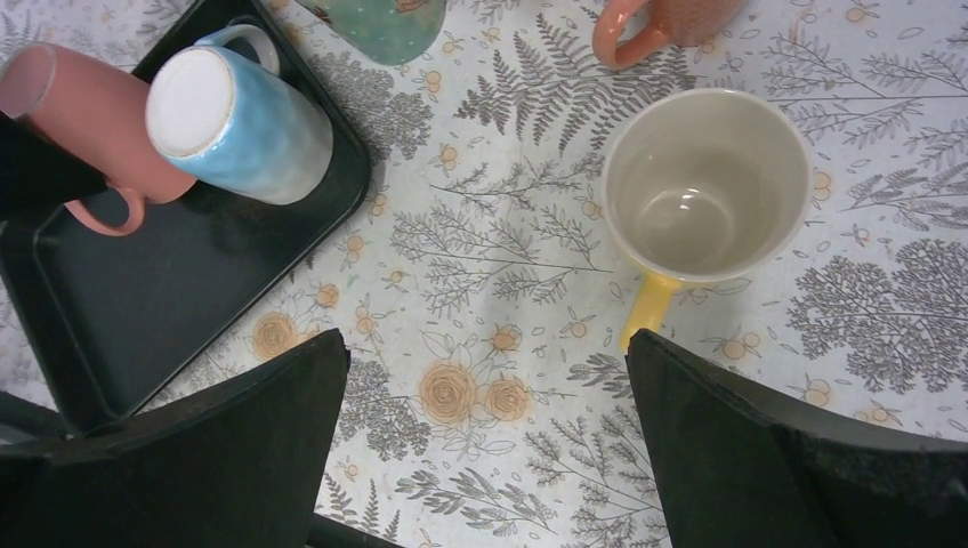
Gust hitting the pink mug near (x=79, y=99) on its outward-facing side: would it move right or left in the photo?
Right.
Assuming identical actual sizes, which would cover fewer pixels: the yellow handle or the pink mug?
The pink mug.
Would a depth camera at this viewpoint give the pink mug a lesser depth reading than the yellow handle?
No.
Which way should the gripper move sideways to bump into the pink mug, right or left, from the camera's view?
Left.
In image coordinates where y increases downward, which object has the bigger y value: the pink mug or the yellow handle?
The yellow handle.
